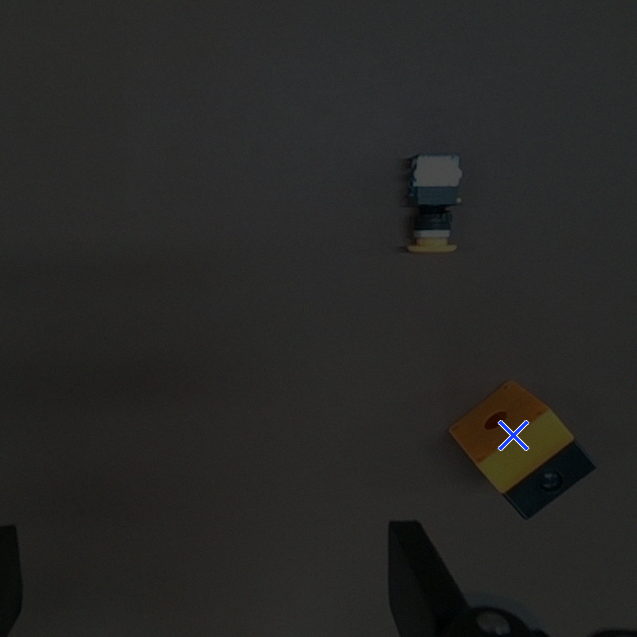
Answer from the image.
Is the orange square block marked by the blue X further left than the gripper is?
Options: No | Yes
No
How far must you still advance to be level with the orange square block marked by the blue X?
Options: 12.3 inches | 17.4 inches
12.3 inches
